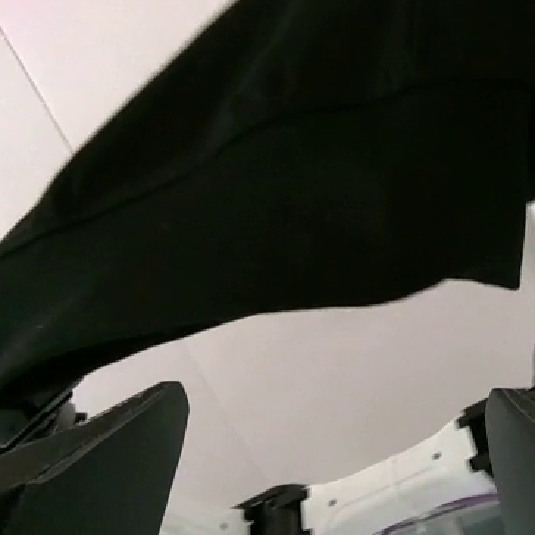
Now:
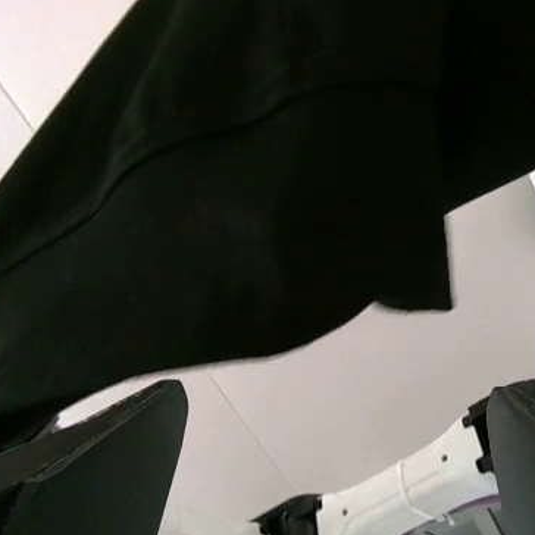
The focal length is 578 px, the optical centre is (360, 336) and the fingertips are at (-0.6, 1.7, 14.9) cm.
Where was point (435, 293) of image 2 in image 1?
[511, 275]
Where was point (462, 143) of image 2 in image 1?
out of view
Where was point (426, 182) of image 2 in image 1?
[519, 173]
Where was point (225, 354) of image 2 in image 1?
[320, 303]
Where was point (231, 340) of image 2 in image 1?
[328, 290]
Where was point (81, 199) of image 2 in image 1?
[181, 156]
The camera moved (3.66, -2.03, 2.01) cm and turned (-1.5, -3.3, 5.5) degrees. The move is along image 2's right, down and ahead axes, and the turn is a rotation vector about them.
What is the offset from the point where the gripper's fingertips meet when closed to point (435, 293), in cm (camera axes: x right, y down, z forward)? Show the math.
In image 1: (511, 275)
Lens distortion: small
With the camera's turn undone = (511, 275) rotated by (1.5, 3.3, -5.5) degrees = (540, 242)
Disparity in x = 540 − 435 = 105 px
Pixels from centre = 540 − 360 = 180 px
Depth = (focal length × move right − pixels from centre × move ahead) ÷ disparity = (578 × 3.66 − 180 × 2.01) ÷ 105 = (2115.48 − 361.8) ÷ 105 = 1753.68 ÷ 105 = 16.7 cm
Right of the camera = (x − centre x) × depth ÷ focal length = (435 − 360) × 16.7 ÷ 578 = 2.2 cm
Down from the camera = (y − centre y) × depth ÷ focal length = (293 − 336) × 16.7 ÷ 578 = -1.2 cm
From the fingertips = (right, down, depth) − fingertips = (2.2, -1.2, 16.7) − (-0.6, 1.7, 14.9) = (2.8, -2.9, 1.8) cm
Would the fingertips close on that exact spot? no
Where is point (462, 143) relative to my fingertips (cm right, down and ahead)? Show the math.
In image 1: out of view, so can't triangulate
Depth by eye ≈ 18.6 cm
Right of the camera = (x − centre x) × depth ÷ focal length = (462 − 360) × 18.6 ÷ 578 = 3.3 cm
Down from the camera = (y − centre y) × depth ÷ focal length = (143 − 336) × 18.6 ÷ 578 = -6.2 cm
From the fingertips = (right, down, depth) − fingertips = (3.3, -6.2, 18.6) − (-0.6, 1.7, 14.9) = (3.9, -7.9, 3.7) cm
Would the fingertips close on that exact spot? no
